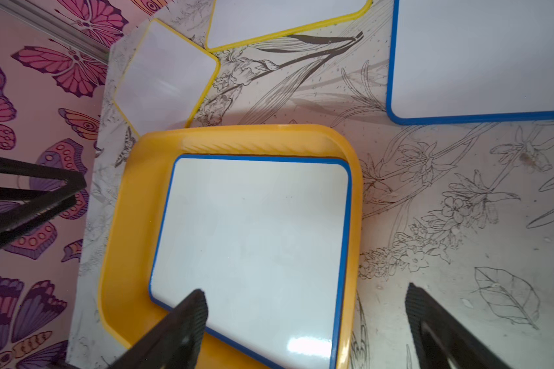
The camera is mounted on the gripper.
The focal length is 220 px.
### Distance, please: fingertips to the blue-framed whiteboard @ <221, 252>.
I estimate 0.240 m.

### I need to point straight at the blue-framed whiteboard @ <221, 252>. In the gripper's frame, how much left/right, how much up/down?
Move 0.118 m to the left and 0.132 m down.

